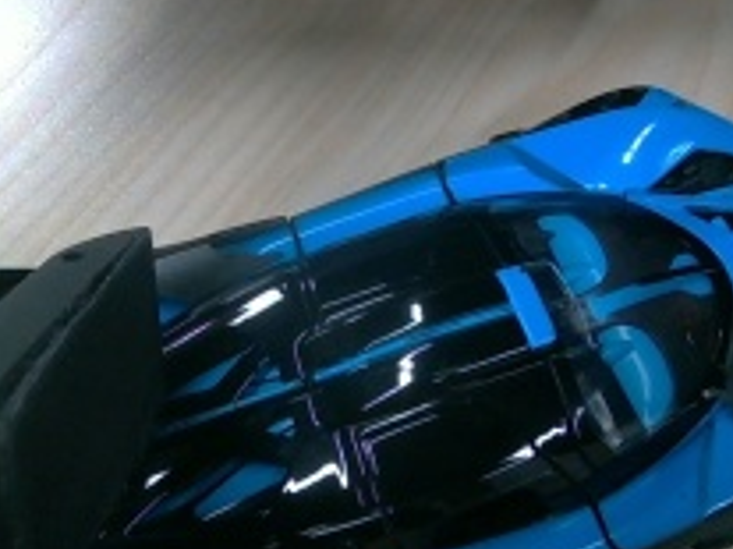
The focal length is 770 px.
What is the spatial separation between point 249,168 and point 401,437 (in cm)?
7.4

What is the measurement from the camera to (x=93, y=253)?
81mm

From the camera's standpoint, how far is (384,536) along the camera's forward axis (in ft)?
0.300

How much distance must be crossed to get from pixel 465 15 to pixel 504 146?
0.056 meters

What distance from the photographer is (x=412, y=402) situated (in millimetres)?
93

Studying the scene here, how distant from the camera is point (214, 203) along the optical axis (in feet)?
0.478

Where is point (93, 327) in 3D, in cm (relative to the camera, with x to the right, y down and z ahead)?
(-2.6, 0.5, 7.3)

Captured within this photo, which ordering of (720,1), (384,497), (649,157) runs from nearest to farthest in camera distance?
(384,497) → (649,157) → (720,1)

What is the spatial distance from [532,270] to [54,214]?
9.4cm

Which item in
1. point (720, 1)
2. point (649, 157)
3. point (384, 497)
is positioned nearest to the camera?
point (384, 497)

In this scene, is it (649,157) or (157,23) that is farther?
(157,23)

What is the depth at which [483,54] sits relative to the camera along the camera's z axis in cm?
15.7

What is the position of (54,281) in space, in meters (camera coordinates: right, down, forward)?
(-0.030, 0.001, 0.075)

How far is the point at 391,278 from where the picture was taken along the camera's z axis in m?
0.102

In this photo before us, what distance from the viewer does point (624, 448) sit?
0.096m

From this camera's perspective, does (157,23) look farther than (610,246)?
Yes

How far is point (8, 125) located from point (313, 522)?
0.111 meters

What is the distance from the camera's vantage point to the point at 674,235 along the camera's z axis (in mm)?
110

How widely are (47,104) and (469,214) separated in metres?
0.098

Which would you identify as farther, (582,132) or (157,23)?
(157,23)

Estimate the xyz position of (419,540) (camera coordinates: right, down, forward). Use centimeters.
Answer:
(0.6, 3.1, 9.3)

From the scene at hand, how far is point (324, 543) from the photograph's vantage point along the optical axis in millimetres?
91
